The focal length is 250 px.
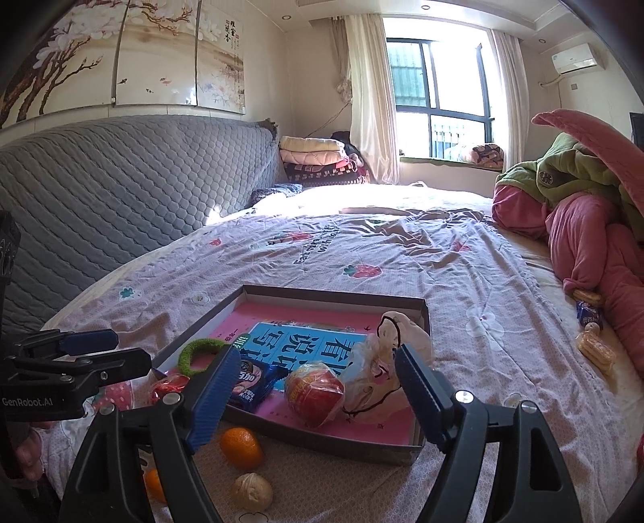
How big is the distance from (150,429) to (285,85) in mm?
3088

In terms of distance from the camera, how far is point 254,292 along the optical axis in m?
0.427

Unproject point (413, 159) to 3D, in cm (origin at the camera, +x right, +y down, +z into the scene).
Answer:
(106.6, -139.4, 243.3)

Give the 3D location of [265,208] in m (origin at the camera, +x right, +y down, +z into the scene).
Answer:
(-0.230, -0.312, 1.008)

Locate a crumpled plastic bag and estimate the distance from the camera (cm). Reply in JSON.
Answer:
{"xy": [382, 374], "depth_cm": 22.1}

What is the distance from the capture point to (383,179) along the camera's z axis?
242.5cm

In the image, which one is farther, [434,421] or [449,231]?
[449,231]

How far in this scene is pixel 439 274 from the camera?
0.452 meters

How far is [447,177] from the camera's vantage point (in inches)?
94.28

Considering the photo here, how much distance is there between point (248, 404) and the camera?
0.670ft

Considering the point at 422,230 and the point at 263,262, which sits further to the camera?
the point at 422,230

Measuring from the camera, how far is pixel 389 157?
234.9 cm

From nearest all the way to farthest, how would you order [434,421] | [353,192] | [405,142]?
[434,421], [353,192], [405,142]

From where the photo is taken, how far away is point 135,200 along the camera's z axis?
67.8 centimetres

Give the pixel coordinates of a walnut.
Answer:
(252, 492)

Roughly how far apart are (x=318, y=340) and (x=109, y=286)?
0.605 metres

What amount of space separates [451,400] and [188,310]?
1.425 ft

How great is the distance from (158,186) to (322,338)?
90.3 cm

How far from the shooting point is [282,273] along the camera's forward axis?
20.39 inches
